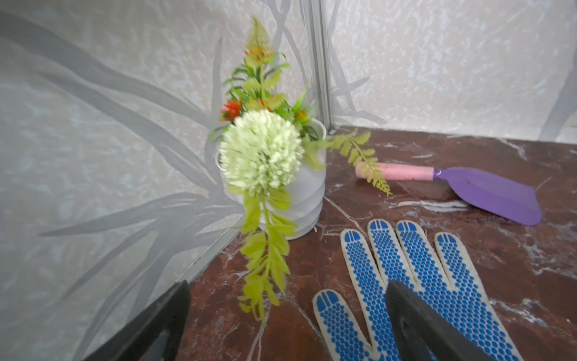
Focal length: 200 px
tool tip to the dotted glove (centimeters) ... 17.7
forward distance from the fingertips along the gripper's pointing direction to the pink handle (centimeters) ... 19.9
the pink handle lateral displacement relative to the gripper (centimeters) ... right 16.0
